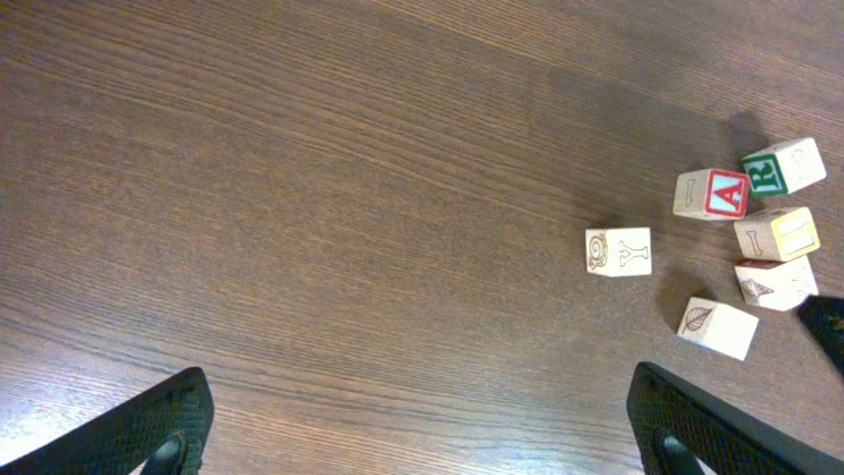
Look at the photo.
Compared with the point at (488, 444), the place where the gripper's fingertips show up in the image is higher.
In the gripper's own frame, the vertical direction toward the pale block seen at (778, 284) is down.
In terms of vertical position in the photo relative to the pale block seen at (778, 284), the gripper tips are further down.
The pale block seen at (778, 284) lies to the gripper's right.
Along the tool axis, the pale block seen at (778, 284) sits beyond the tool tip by 17.3 cm.
